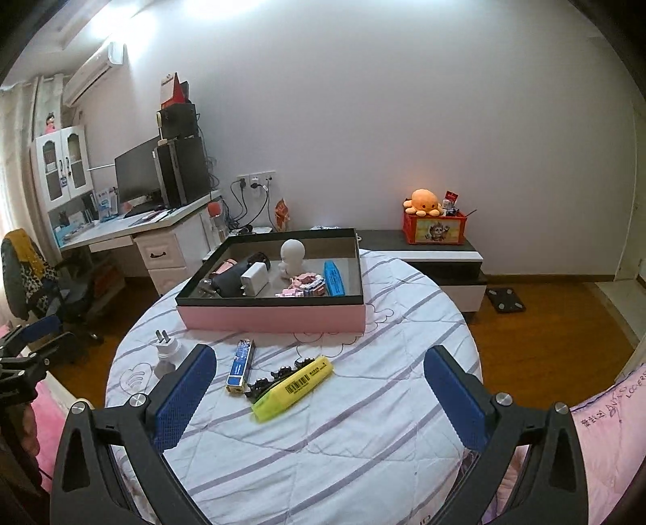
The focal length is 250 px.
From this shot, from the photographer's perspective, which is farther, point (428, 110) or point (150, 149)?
point (150, 149)

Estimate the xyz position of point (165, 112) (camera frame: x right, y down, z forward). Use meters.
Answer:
(-0.814, -0.881, 0.923)

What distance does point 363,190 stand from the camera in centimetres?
134.4

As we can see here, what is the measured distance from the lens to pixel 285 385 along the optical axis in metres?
0.247

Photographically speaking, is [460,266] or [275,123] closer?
[460,266]

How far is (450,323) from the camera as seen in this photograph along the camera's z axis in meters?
0.314

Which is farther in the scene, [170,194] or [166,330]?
[170,194]

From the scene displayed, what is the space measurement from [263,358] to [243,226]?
1367mm

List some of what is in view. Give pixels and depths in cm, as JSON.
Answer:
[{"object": "striped white quilted cover", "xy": [363, 404], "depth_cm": 23.3}, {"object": "blue-and-gold slim packet", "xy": [241, 366], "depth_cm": 27.8}, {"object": "yellow highlighter", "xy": [293, 387], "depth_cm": 24.7}, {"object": "white round-headed figurine", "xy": [292, 259], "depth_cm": 42.7}, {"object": "blue highlighter", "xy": [334, 278], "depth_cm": 41.9}, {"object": "white charger cube", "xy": [254, 279], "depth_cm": 41.0}]

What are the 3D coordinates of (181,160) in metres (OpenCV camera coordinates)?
(-0.713, -0.609, 1.063)

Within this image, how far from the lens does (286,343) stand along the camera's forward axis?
0.325 m

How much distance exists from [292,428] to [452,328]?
0.245 m

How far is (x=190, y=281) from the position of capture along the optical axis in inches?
14.92

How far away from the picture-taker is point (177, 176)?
1.069m

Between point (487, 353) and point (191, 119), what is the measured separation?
2041 mm

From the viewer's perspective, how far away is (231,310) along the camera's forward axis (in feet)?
1.087

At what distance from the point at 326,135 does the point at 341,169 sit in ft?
0.692

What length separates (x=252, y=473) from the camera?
0.171 meters
